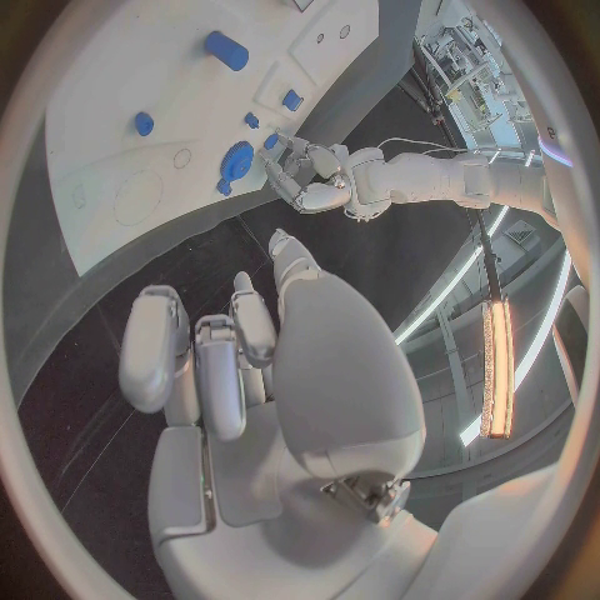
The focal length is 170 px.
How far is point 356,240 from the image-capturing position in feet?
3.308

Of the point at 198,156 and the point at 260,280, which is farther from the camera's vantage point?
the point at 260,280

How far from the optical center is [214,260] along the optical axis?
0.838 metres

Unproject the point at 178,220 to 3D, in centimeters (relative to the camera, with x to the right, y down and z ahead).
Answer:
(-19.0, -10.4, 22.7)

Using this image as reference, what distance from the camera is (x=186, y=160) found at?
6.18 inches

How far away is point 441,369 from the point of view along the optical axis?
6.307 feet

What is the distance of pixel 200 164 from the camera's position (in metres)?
0.182

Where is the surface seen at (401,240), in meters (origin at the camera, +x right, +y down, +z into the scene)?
(0.720, -0.321, 0.981)

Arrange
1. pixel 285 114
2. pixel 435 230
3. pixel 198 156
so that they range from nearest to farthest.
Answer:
1. pixel 198 156
2. pixel 285 114
3. pixel 435 230

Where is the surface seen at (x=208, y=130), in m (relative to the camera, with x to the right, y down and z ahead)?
(-0.102, -0.160, 0.146)

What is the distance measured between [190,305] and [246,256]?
0.411 meters

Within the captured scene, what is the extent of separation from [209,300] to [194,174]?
2.161 feet

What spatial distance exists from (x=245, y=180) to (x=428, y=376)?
2.959 metres

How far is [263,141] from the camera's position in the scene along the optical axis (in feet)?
0.829

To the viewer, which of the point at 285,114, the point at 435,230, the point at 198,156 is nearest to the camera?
the point at 198,156

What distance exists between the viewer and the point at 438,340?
200.9 cm

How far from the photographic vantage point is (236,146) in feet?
0.680

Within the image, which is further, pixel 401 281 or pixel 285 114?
pixel 401 281

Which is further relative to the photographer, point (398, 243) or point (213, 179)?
point (398, 243)

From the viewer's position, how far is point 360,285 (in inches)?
43.43

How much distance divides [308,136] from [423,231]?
3.414ft

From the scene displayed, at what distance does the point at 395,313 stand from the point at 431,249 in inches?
18.78

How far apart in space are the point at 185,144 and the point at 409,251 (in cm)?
126.5
